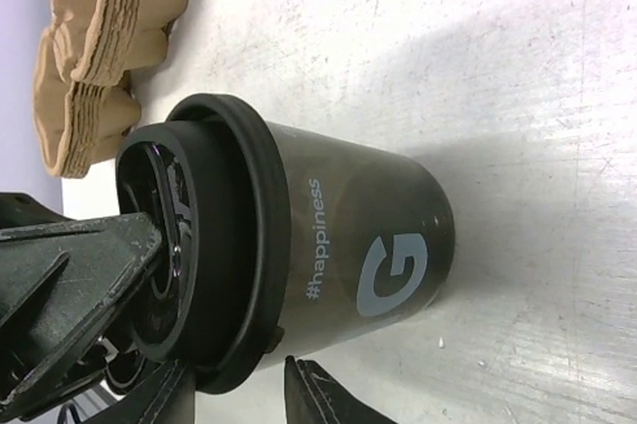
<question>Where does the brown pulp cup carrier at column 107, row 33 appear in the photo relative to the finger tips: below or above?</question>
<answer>above</answer>
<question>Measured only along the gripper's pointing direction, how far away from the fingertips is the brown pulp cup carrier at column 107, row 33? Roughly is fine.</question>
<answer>24 cm</answer>
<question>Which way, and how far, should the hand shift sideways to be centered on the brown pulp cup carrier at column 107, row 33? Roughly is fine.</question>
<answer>8 cm left</answer>
